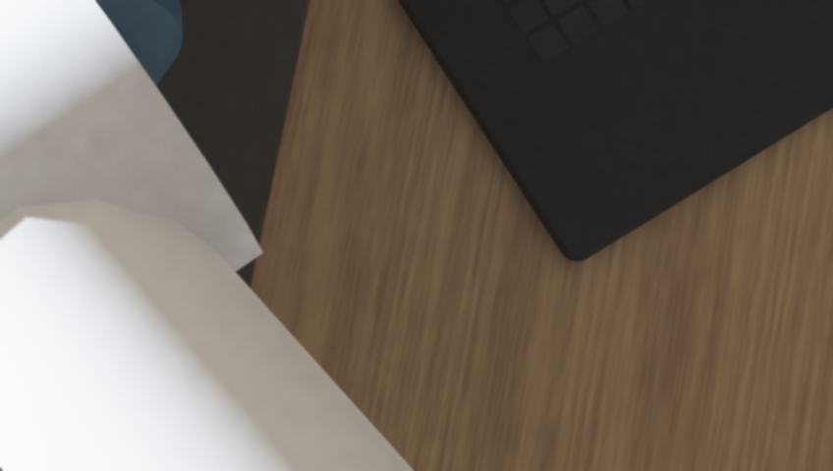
| depth gap the point at 725,8 vs the point at 312,364 | 0.59 metres |
| depth of the point at 597,140 | 0.92 metres |
| the point at 254,268 depth value | 0.92 metres |
| farther of the point at 731,339 and the point at 119,1 | the point at 731,339 |
